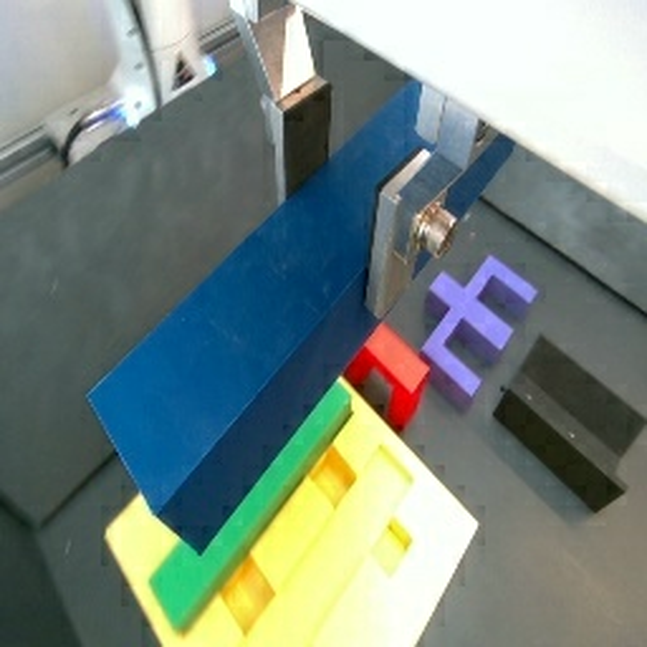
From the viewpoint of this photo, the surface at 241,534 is 31.3 cm away.
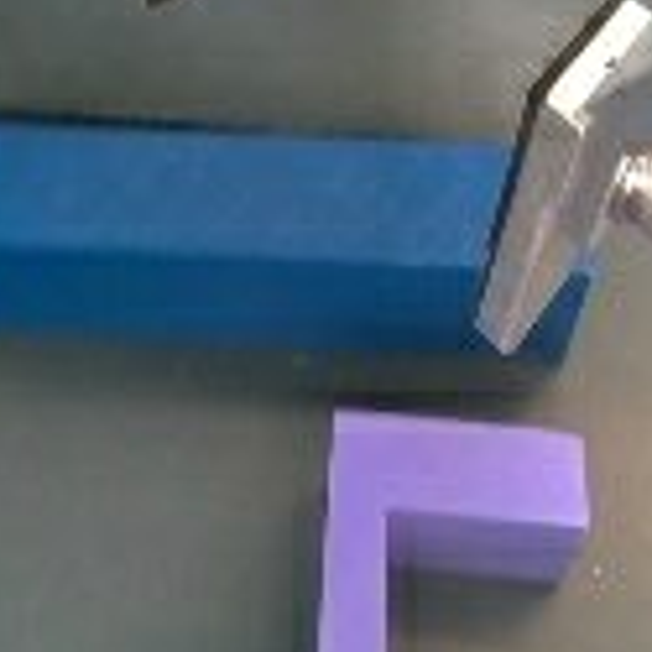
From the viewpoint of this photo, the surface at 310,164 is 25.7 cm away.
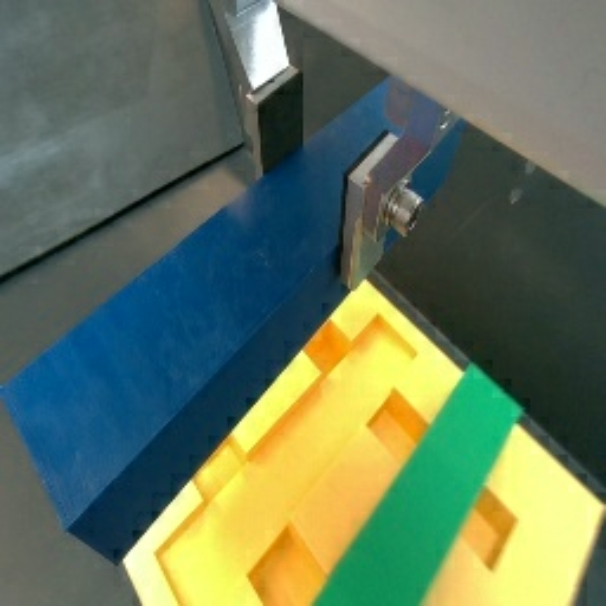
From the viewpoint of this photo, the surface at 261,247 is 11.8 cm away.
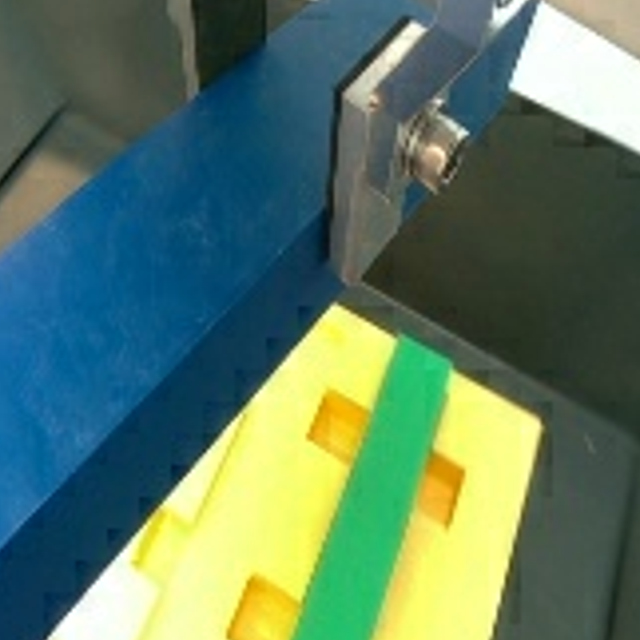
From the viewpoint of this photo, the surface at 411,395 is 38.3 cm away.
